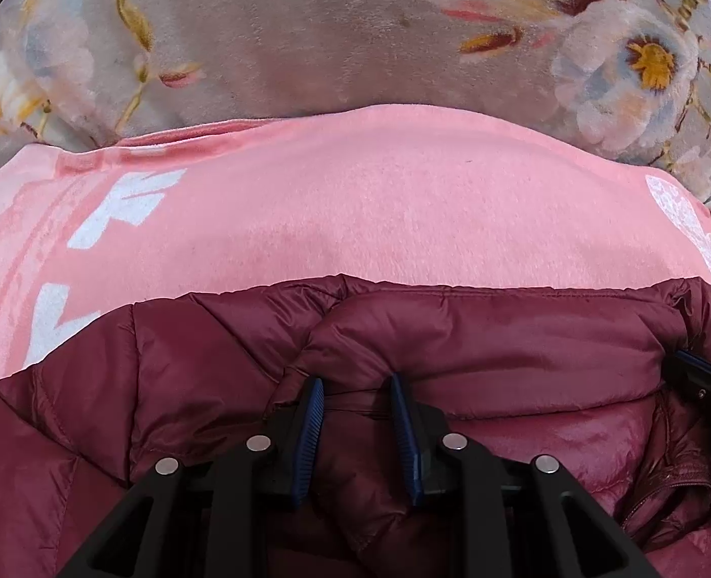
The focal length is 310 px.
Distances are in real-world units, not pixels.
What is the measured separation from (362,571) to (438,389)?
71 mm

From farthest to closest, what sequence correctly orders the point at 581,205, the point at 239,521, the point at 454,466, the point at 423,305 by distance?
the point at 581,205 > the point at 423,305 > the point at 454,466 > the point at 239,521

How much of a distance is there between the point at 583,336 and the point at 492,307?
4.8cm

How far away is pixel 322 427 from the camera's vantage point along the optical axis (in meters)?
0.100

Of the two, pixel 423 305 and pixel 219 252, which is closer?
pixel 423 305

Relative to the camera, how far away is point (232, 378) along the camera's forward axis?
10.7 centimetres

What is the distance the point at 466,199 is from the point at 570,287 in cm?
7.6

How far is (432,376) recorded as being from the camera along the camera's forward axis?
110 mm

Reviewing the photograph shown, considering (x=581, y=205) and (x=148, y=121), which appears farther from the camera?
(x=148, y=121)

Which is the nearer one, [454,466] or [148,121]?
[454,466]

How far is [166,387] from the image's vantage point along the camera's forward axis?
0.316 feet

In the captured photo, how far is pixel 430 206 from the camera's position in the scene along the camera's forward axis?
6.39 inches

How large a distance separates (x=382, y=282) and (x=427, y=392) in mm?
50

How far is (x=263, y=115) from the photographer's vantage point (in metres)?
0.250

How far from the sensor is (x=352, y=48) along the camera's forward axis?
0.192m

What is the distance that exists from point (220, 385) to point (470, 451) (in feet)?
0.283

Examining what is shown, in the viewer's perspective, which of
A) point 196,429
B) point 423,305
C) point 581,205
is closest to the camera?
point 196,429

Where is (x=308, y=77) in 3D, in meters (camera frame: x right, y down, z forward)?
(-0.039, -0.178, 0.217)

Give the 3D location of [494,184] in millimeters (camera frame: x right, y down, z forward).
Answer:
(86, -65, 173)

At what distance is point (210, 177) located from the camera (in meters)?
0.208

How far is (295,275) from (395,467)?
0.310ft

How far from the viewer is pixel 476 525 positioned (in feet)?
0.152

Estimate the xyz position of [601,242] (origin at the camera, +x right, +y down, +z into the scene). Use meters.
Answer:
(0.155, -0.032, 0.151)
